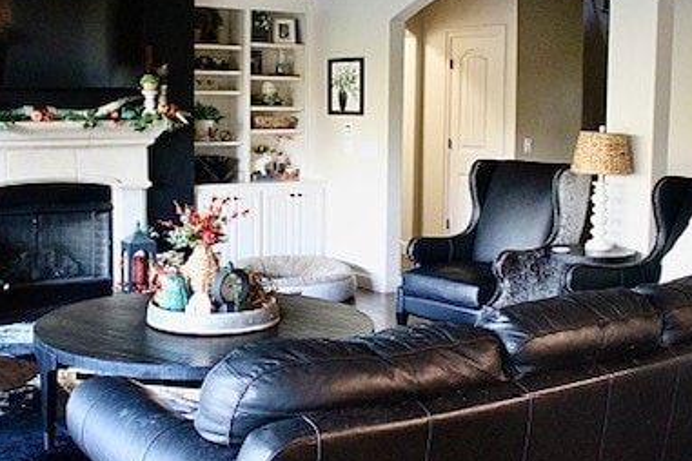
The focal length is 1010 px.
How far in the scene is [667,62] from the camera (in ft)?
19.7

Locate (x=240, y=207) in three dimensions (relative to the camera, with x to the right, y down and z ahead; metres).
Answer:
(-0.85, -0.18, 8.14)

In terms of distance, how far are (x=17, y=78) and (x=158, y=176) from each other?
1.30 metres

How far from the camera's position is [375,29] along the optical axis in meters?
7.99

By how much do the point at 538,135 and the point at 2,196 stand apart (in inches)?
176

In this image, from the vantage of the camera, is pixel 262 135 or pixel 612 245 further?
pixel 262 135

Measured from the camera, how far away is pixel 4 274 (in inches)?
284

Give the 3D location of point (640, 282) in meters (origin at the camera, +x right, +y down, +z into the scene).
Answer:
(1.57, 0.28, 5.40)

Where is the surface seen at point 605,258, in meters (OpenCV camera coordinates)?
(1.44, 0.16, 5.60)

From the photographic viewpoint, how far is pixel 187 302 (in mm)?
4328

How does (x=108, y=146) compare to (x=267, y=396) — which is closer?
(x=267, y=396)

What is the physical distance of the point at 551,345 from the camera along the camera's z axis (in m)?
2.58

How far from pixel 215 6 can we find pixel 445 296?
3.48m

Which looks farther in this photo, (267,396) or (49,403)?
(49,403)

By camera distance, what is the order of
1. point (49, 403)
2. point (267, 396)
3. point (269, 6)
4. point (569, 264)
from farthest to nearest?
1. point (269, 6)
2. point (569, 264)
3. point (49, 403)
4. point (267, 396)

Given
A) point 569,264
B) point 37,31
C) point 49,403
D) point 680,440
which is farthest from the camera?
point 37,31

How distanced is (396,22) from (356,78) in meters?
0.59

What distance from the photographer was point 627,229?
20.2 feet

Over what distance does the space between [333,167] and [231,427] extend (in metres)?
6.38

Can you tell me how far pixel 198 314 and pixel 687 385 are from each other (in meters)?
2.10

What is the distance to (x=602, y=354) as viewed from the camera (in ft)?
8.84

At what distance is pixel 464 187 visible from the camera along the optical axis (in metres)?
9.18

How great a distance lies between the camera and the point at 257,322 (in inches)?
169
